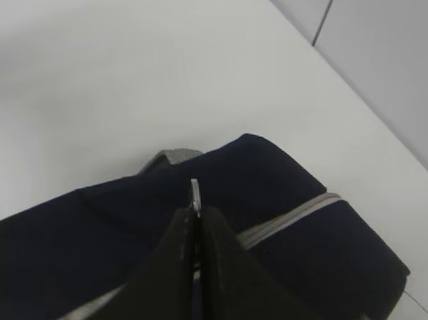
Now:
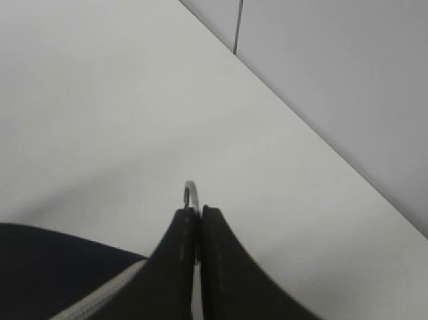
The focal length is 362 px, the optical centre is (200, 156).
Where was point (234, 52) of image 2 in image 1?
[313, 45]
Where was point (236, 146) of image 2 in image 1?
[313, 131]
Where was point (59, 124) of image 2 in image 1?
[155, 92]
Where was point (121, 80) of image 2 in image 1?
[210, 59]
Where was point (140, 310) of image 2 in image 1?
on the gripper
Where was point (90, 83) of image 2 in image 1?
[182, 58]
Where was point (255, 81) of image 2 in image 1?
[333, 74]
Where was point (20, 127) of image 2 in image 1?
[120, 90]
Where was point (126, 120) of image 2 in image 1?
[214, 96]
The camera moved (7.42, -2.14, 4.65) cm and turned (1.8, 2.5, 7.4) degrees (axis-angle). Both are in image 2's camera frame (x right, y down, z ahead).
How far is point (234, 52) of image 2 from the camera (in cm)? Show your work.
Match in image 1: (313, 45)
Lens distortion: small
Corrected for the turn = (313, 45) rotated by (-1.8, -2.5, -7.4) degrees = (281, 46)
Parallax in x = 281 - 234 = 47 px
Pixels from centre = 281 - 200 = 81 px
Depth = (focal length * move right - pixels from centre * move ahead) / parallax = (362 * 7.42 - 81 * 4.65) / 47 = (2686.04 - 376.65) / 47 = 2309.39 / 47 = 49.1 cm
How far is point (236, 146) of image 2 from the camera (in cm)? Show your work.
Match in image 1: (313, 131)
Lens distortion: small
Corrected for the turn = (313, 131) rotated by (-1.8, -2.5, -7.4) degrees = (292, 129)
Parallax in x = 292 - 236 = 56 px
Pixels from centre = 292 - 200 = 92 px
Depth = (focal length * move right - pixels from centre * move ahead) / parallax = (362 * 7.42 - 92 * 4.65) / 56 = (2686.04 - 427.8) / 56 = 2258.24 / 56 = 40.3 cm
